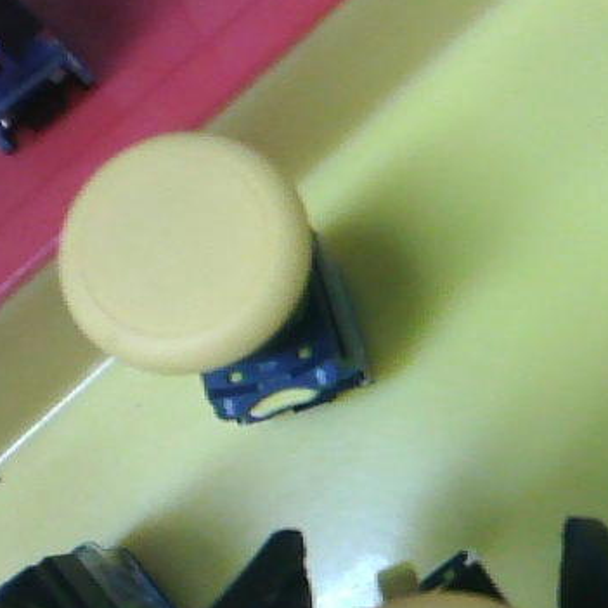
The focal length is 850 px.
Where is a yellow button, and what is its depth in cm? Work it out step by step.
Position in the image: (186, 239)
Opposite edges: (61, 252), (310, 252)
Size in pixels = 310 − 61 = 249 px
Real size ≈ 3.8 cm
Distance from the camera = focal length × real size / size in pixels = 850 × 3.8 / 249 = 13.0 cm
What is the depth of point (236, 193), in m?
0.131
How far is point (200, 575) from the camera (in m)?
0.194
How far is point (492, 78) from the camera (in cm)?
21.3
